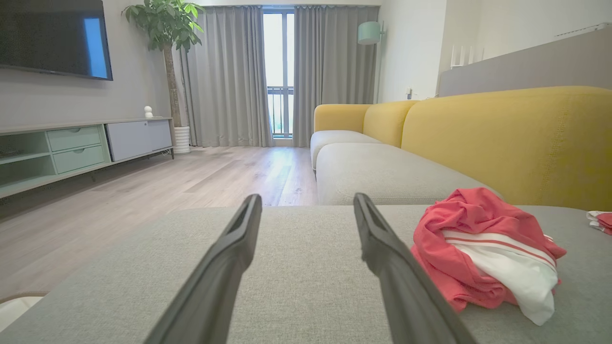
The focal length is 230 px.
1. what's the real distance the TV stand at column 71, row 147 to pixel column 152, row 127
It comes to 0.92 metres.
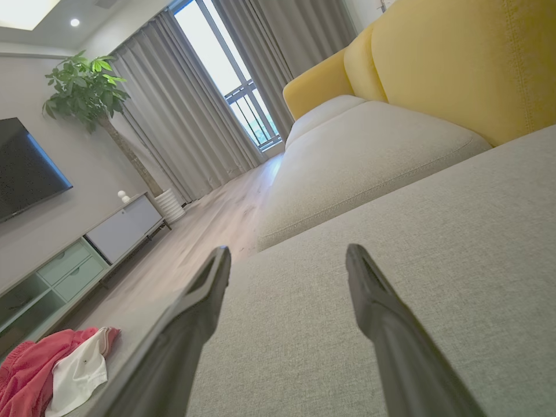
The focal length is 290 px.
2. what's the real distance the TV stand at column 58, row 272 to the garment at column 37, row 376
It comes to 1.98 metres.
